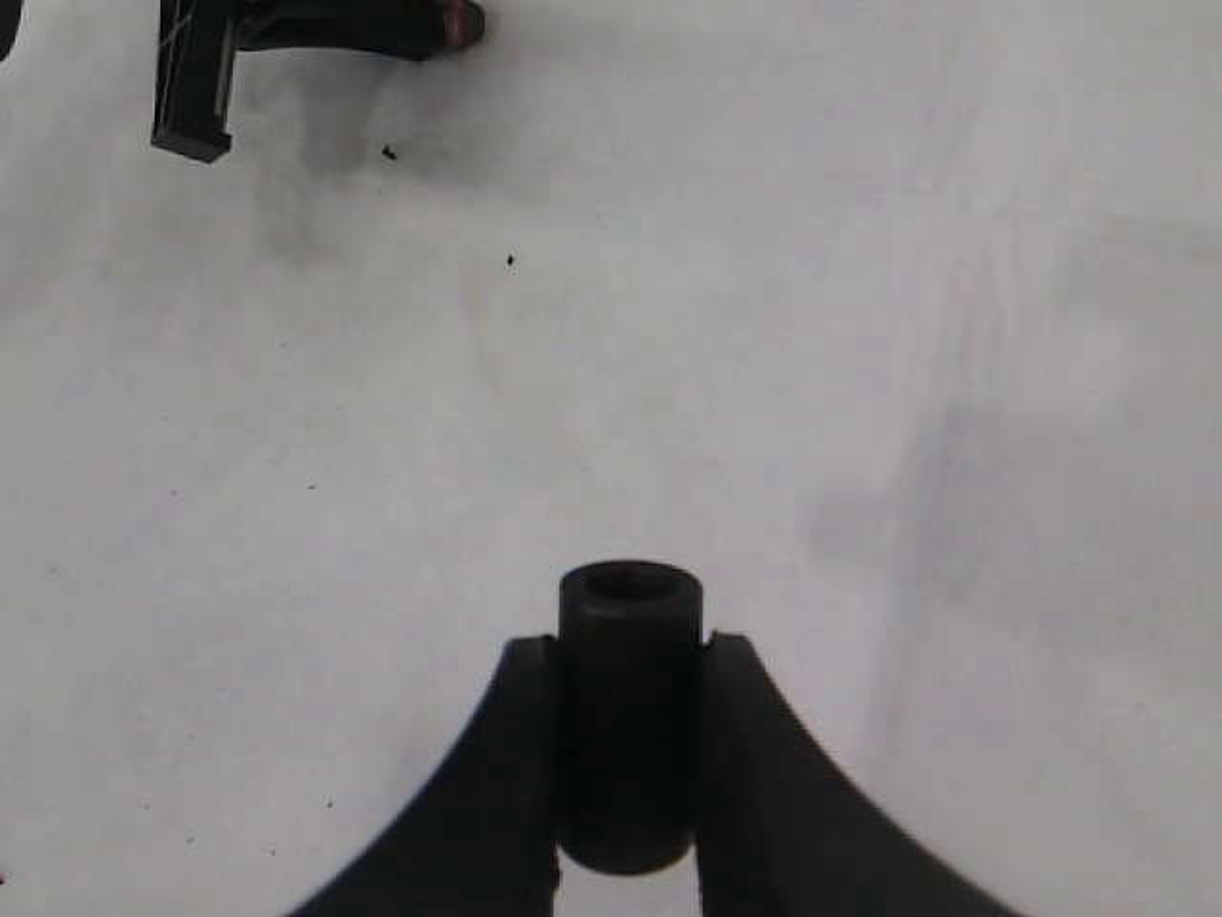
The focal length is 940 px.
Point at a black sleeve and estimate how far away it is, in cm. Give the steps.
Position in the image: (629, 734)
Endpoints: (629, 560), (629, 875)
Apparent span = 875 − 560 = 315 px
Actual span ≈ 3.6 cm
Depth = focal length × actual span / apparent span = 940 × 3.6 / 315 = 10.7 cm
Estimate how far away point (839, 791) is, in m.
0.083
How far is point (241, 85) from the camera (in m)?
0.388
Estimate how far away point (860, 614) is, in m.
0.308
